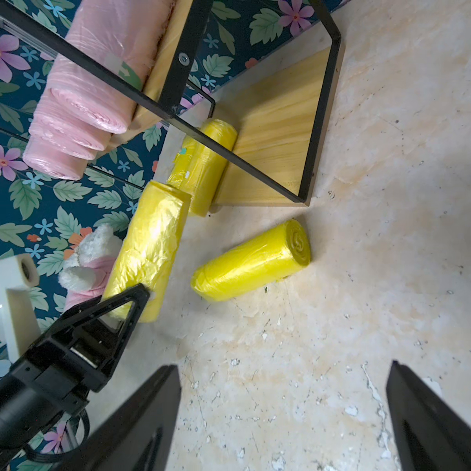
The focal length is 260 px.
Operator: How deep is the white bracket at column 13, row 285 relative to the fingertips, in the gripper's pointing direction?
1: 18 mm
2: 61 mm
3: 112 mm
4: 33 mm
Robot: 3
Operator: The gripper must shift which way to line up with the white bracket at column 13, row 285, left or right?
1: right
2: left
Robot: 2
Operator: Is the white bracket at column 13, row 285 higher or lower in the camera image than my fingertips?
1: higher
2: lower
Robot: 1
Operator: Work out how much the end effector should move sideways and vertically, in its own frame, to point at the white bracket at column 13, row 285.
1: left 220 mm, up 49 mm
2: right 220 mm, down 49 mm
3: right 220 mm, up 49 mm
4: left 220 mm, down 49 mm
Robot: 4
